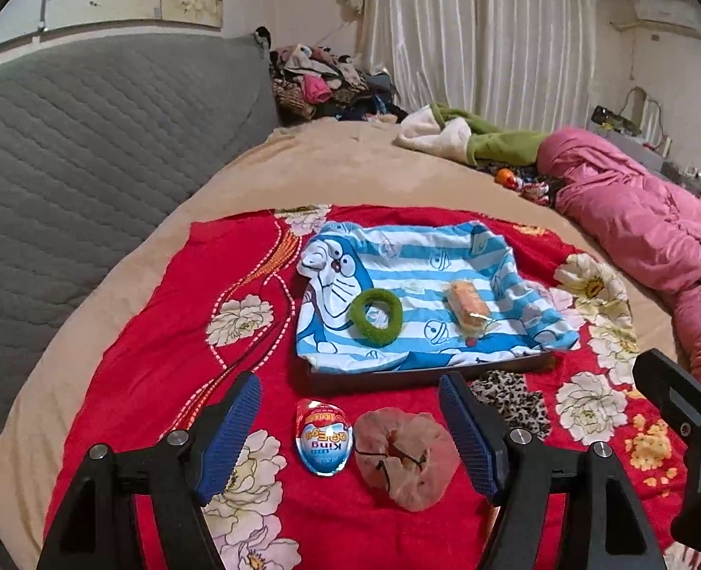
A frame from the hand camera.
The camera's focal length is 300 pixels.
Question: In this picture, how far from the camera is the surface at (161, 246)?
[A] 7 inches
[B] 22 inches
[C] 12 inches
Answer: [B]

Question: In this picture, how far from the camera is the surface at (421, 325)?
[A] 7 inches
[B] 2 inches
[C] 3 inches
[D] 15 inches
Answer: [D]

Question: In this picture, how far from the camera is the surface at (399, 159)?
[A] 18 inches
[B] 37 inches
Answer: [B]

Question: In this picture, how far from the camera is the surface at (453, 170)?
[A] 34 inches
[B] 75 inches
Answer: [A]

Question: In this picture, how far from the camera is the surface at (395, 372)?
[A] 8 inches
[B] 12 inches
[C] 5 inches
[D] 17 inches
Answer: [B]

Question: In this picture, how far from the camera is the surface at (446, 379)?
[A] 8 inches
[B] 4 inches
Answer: [B]

